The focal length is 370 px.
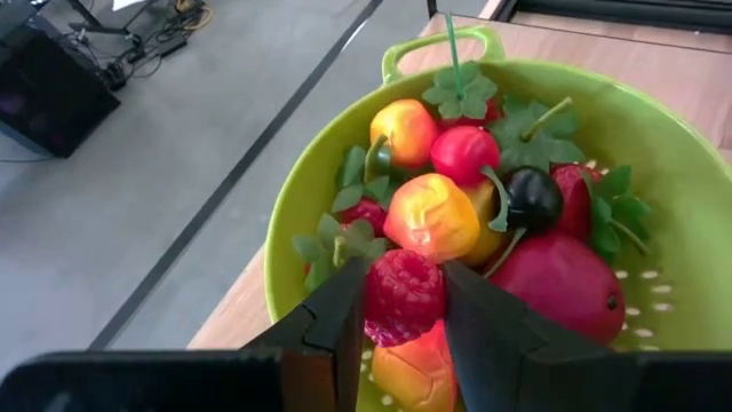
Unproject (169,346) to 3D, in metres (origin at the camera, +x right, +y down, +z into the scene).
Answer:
(-0.703, 0.482, 1.295)

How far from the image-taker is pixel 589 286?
0.394 ft

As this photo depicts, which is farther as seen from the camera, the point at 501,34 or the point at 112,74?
the point at 112,74

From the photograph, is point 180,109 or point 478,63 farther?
point 180,109

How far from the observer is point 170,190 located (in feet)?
5.501

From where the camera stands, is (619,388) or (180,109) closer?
(619,388)

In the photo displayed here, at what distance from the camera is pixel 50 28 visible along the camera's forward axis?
76.26 inches

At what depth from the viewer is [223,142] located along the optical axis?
174.7 cm

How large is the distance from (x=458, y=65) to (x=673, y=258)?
108 mm

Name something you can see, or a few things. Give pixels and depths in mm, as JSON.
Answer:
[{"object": "red raspberry", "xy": [403, 294], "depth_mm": 94}, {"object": "big red fruit", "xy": [562, 280], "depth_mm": 122}, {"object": "red cherry", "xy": [466, 153], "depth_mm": 139}, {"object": "dark cherry", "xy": [534, 199], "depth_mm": 131}]

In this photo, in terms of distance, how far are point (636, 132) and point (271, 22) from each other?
2.391 metres

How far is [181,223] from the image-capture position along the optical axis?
1564 millimetres

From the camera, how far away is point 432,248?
12.5 centimetres

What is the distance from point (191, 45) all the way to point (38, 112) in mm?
879

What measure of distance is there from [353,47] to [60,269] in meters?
1.701

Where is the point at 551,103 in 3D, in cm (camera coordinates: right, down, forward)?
(7.5, -4.4, 15.2)

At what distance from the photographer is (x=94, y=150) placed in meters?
1.973

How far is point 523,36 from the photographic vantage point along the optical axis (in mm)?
261
